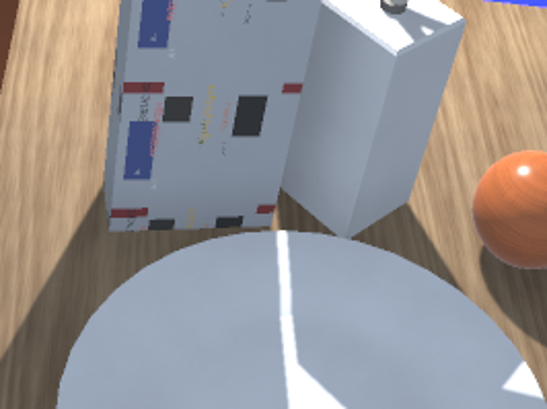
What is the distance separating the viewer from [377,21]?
591 mm

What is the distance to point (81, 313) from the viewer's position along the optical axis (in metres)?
0.608

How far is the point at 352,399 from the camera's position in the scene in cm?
59.1

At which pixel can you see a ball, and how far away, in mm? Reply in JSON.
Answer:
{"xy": [531, 210], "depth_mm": 632}

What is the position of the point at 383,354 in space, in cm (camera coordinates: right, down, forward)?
(5.6, 7.7, 61.3)

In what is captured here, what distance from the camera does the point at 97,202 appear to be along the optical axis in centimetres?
66.4

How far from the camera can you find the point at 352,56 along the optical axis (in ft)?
1.966

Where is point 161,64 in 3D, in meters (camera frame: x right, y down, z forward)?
(-0.054, -0.067, 0.572)

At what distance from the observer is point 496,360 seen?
0.610 meters

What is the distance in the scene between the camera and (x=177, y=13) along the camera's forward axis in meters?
0.551

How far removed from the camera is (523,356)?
632 millimetres
